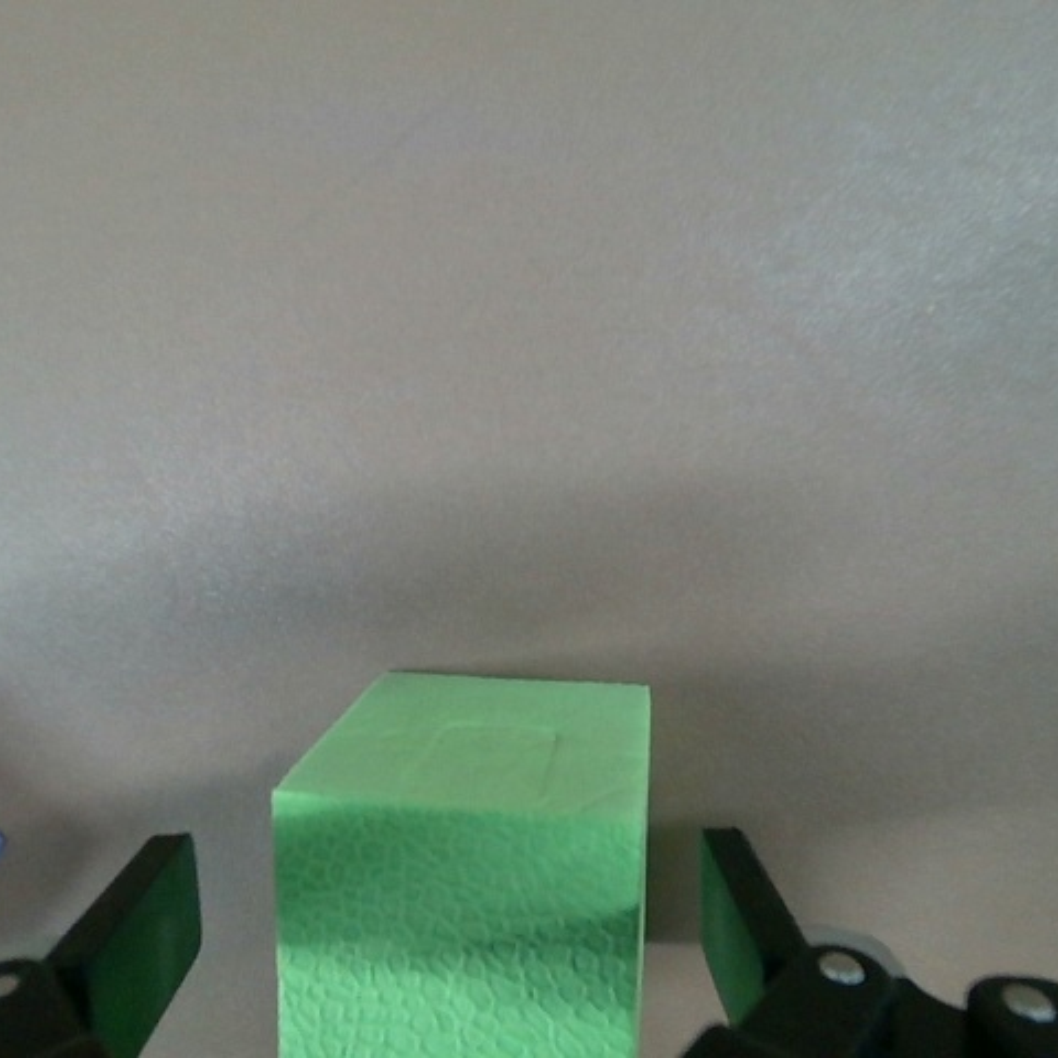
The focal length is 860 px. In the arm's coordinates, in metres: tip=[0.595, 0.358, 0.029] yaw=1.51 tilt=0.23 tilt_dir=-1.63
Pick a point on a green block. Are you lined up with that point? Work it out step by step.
Green block: pixel (461, 825)
Spot straight below the gripper: (451, 842)
Offset right in the picture ≈ 0.010 m
Offset up in the picture ≈ 0.018 m
Picture right, in the arm's axes = (cos(yaw), sin(yaw)) = (cos(1.51), sin(1.51)) = (0.061, 0.998)
Picture up, in the arm's axes = (-sin(yaw), cos(yaw)) = (-0.998, 0.061)
Move = offset right × picture right + offset up × picture up = 0.010 × (0.061, 0.998) + 0.018 × (-0.998, 0.061) = (-0.017, 0.011) m
New position = tip + move = (0.595, 0.358) + (-0.017, 0.011) = (0.578, 0.369) m
Length of the move = √((-0.017)² + 0.011²) = 0.02025 m
Lined up (within 0.02 m)? 0.02025 ≥ 0.02, so no
